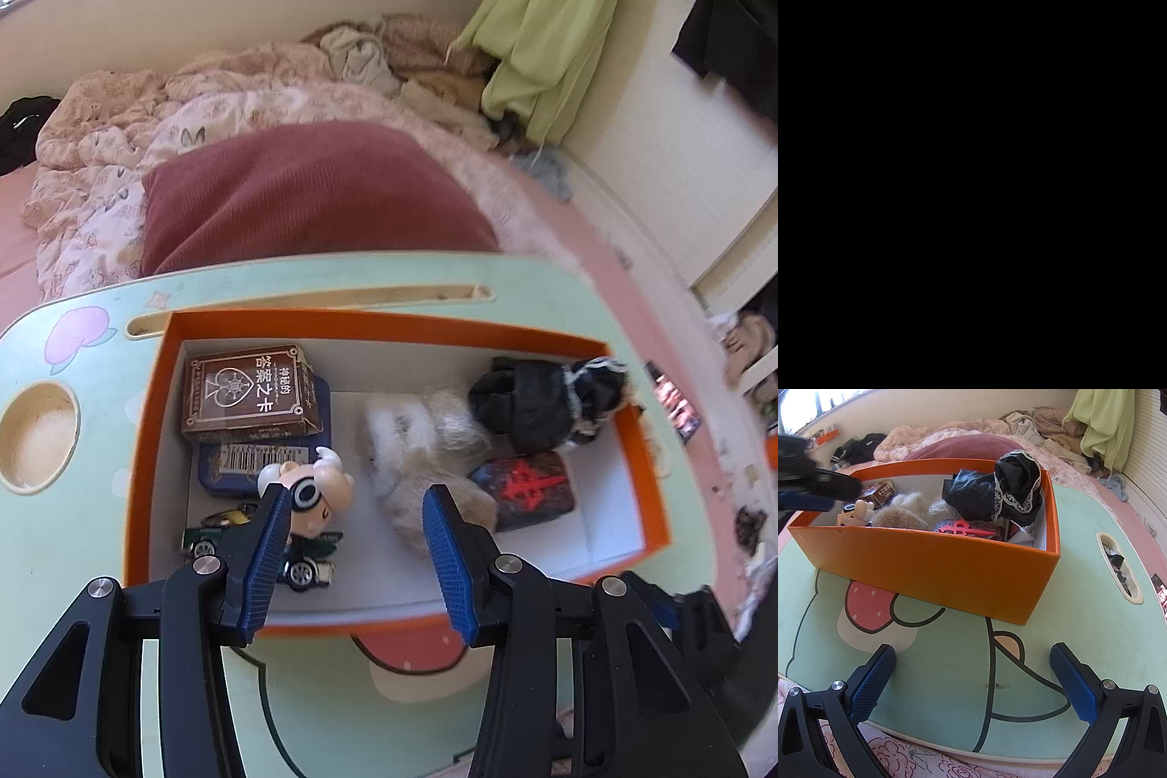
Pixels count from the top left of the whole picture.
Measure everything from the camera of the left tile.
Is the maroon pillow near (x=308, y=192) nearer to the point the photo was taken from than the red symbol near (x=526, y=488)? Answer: no
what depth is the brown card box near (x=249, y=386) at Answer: around 17 centimetres
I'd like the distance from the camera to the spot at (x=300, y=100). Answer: around 43 centimetres
